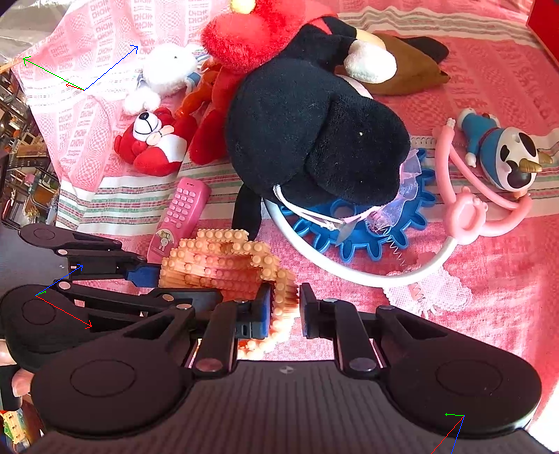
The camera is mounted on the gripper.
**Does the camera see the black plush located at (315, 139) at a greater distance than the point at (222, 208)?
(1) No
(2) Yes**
1

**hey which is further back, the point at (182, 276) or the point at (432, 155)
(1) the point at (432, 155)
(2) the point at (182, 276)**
1

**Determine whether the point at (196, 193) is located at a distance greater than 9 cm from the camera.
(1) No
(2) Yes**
2

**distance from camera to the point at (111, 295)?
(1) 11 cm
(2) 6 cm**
1

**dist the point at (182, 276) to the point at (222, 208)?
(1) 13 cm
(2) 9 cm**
2

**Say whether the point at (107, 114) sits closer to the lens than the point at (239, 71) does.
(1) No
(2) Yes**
1

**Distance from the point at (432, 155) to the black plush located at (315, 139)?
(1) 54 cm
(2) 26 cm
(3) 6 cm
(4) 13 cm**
4

